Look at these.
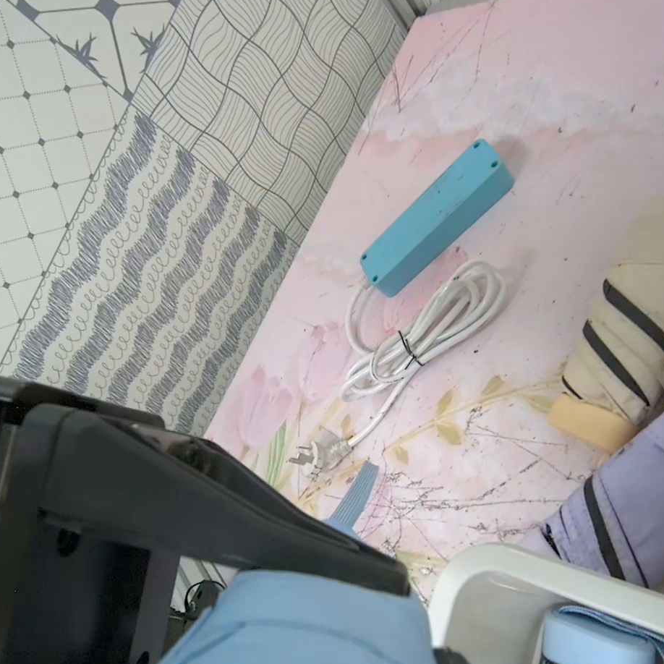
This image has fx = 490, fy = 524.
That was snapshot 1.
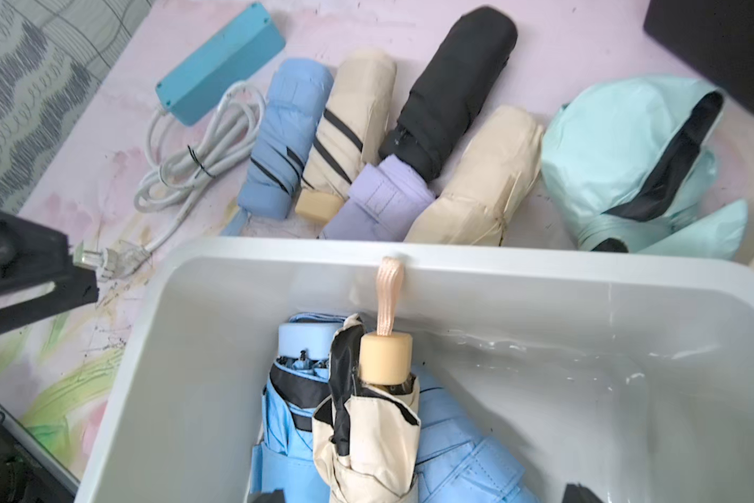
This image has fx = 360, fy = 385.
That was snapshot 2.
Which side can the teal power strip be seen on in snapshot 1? right
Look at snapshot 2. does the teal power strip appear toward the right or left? left
